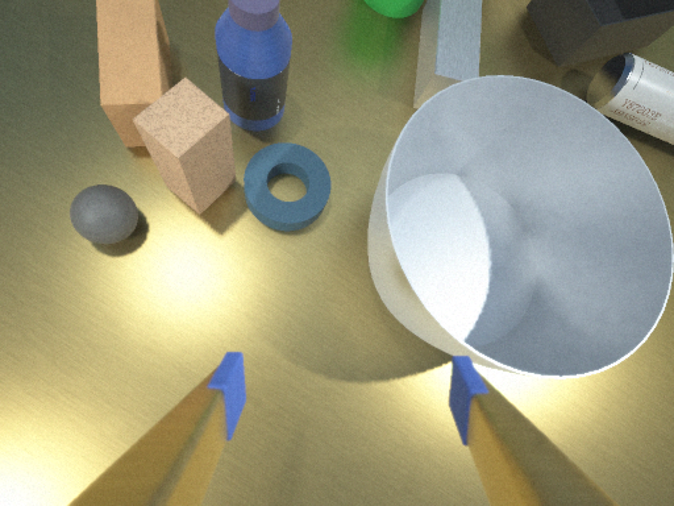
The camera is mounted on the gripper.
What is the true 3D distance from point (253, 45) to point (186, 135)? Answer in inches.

3

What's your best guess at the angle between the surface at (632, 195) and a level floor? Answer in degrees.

85

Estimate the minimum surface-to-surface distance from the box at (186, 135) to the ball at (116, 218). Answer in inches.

1

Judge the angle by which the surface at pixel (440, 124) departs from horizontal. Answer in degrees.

81

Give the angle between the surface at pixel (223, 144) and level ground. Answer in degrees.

90

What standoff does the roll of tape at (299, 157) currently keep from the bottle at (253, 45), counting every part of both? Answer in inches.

1

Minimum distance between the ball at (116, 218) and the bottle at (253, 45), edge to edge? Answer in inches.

4

